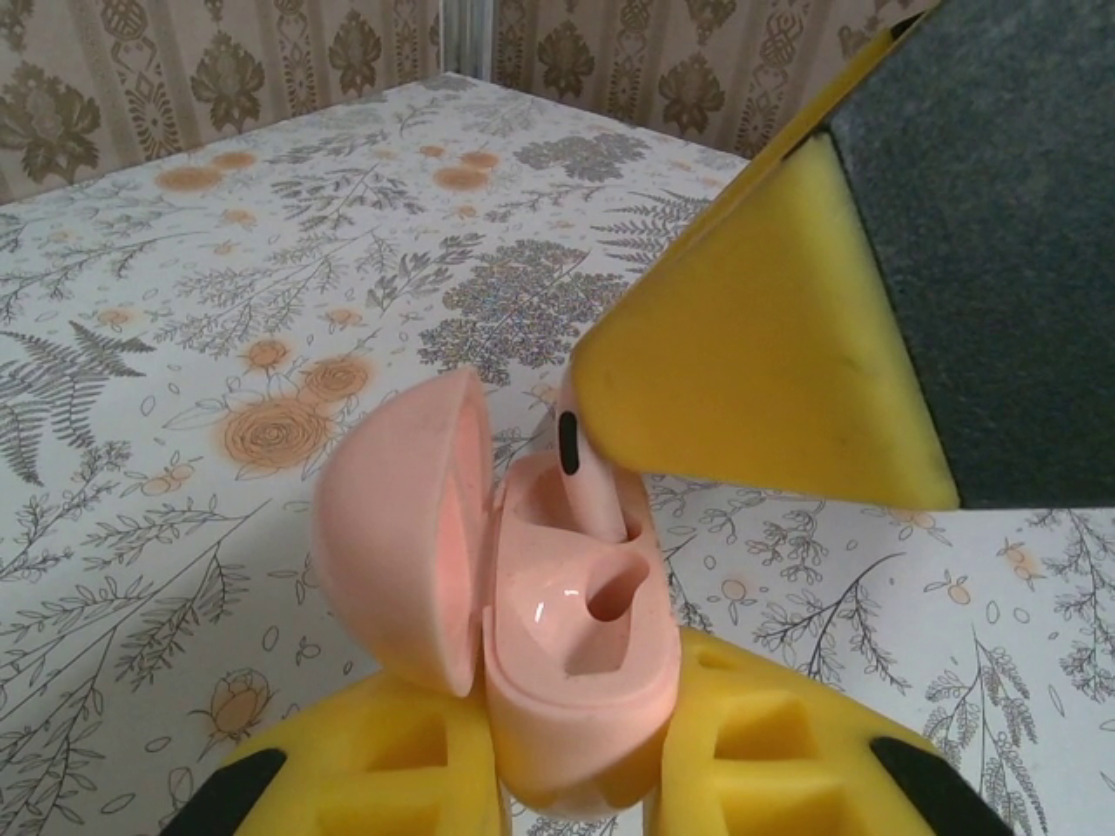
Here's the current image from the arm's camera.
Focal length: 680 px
Depth estimate for the lid seen at (x=405, y=486), please.
[a] 1.3in
[b] 0.9in
[c] 2.6in
[d] 1.8in

c

What's the camera's distance to the salmon-pink charging case seen at (x=443, y=570)?
[a] 2.4in
[b] 5.4in
[c] 3.6in
[d] 8.0in

a

Let me know the length of the lid seen at (x=405, y=486).
[a] 0.6in
[b] 1.2in
[c] 0.3in

b

